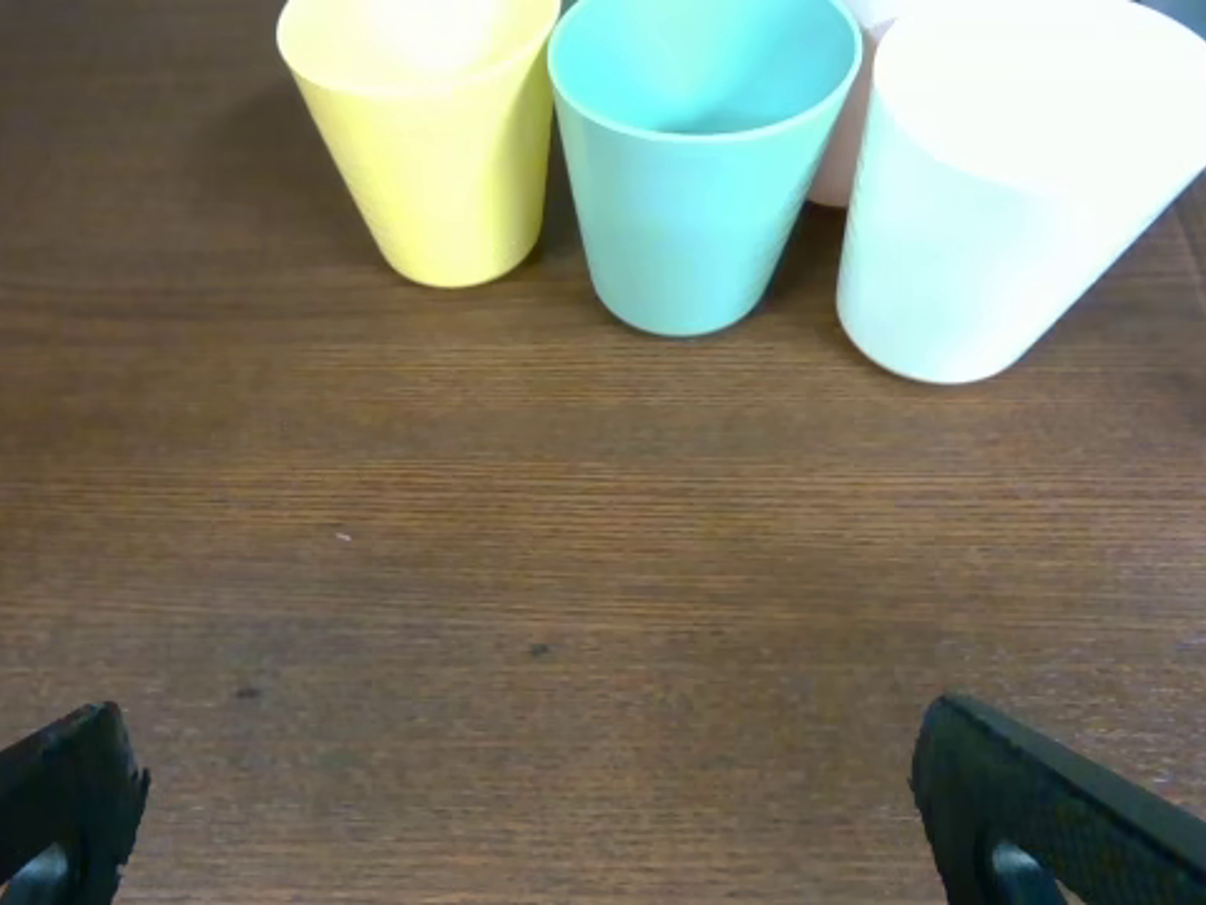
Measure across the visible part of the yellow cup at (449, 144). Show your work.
Real size ~ 6.5 cm
Endpoints: (325, 144), (548, 144)
Apparent size = 548 - 325 = 223 px
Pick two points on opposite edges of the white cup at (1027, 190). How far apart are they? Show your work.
Real size ~ 7.5 cm
Endpoints: (881, 49), (1107, 267)
Apparent size = sqrt((1107 - 881)**2 + (267 - 49)**2) = 314 px
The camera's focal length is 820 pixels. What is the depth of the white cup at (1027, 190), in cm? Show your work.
Depth = focal length * real size / apparent size = 820 * 7.5 / 314 = 19.6 cm
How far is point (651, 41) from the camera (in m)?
0.235
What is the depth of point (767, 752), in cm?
19.5
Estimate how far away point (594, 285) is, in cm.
26.2
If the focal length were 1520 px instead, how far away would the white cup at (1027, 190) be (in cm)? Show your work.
Depth = focal length * real size / apparent size = 1520 * 7.5 / 314 = 36.3 cm
